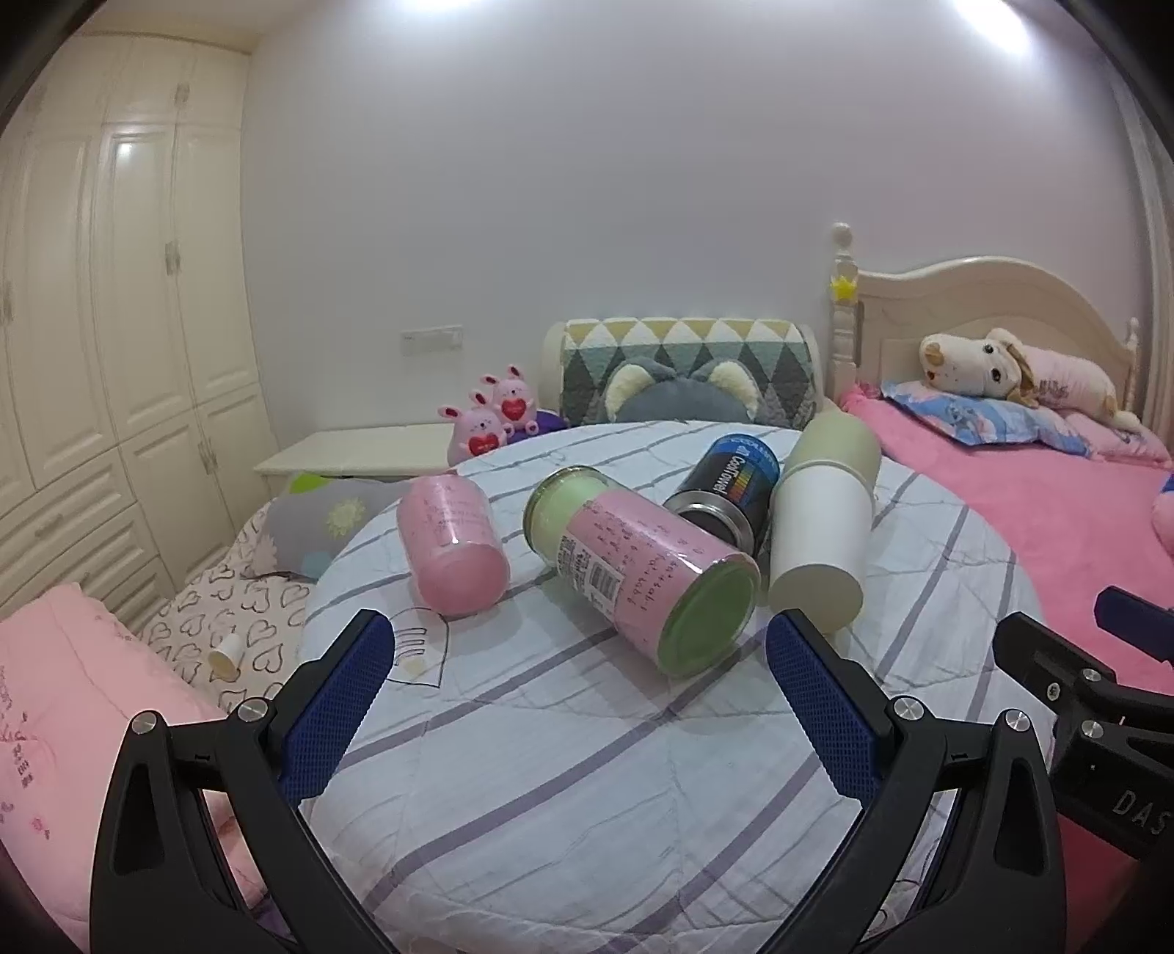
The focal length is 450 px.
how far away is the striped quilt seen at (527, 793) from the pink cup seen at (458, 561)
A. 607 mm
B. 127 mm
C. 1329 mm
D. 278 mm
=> B. 127 mm
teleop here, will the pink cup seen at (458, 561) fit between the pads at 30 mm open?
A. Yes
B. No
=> B. No
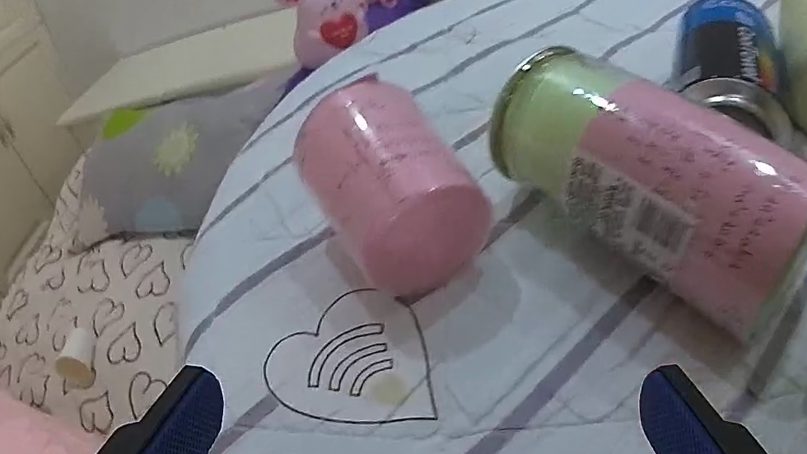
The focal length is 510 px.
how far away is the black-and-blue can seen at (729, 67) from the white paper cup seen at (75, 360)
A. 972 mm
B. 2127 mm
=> A. 972 mm
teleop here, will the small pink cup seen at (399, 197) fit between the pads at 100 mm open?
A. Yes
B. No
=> A. Yes
